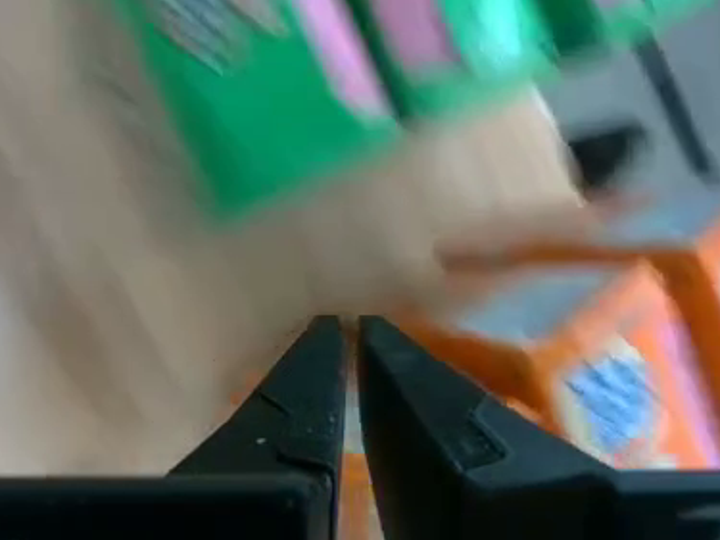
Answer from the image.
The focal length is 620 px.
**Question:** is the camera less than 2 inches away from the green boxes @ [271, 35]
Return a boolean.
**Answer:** False

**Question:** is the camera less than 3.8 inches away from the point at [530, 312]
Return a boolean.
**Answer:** False

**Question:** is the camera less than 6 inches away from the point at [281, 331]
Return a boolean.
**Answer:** False

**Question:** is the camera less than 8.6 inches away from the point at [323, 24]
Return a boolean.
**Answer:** True

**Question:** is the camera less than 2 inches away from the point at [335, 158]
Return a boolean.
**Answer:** False

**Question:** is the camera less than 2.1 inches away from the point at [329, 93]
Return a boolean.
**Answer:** False

